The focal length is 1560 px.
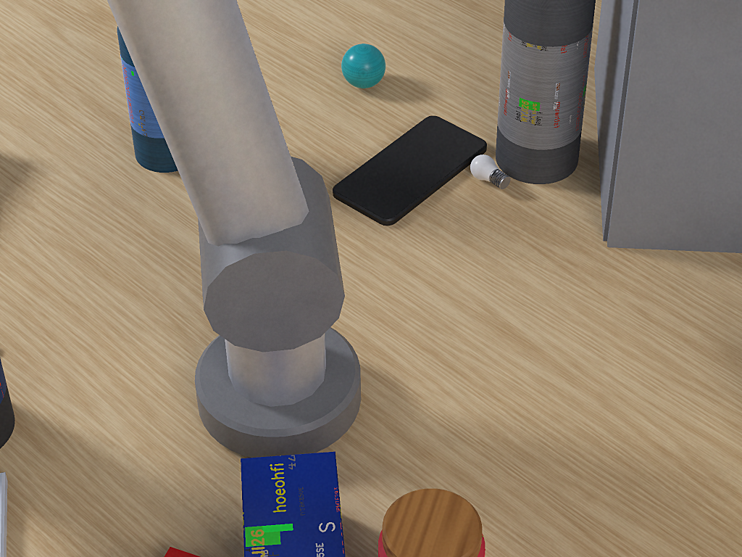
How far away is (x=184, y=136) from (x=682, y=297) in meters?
0.50

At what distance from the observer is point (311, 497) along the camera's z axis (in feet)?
3.48

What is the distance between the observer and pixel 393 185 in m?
1.39

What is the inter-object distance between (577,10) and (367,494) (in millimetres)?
437

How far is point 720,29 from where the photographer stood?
1.18 m

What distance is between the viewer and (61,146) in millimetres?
1449

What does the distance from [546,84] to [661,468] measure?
353 millimetres

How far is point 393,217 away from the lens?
1.36 m

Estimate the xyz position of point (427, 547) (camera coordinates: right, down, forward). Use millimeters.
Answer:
(34, 162, 941)

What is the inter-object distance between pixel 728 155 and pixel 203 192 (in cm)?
46.8

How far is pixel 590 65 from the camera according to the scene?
1.53m

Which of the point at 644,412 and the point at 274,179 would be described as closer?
the point at 274,179

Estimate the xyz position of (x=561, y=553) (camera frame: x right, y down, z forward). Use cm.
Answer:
(13.6, 19.6, 111.1)

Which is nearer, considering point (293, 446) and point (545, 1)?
point (293, 446)

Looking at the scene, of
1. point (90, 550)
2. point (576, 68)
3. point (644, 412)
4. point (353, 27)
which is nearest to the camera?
point (90, 550)

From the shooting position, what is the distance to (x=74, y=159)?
56.51 inches

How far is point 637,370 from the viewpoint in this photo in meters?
1.24
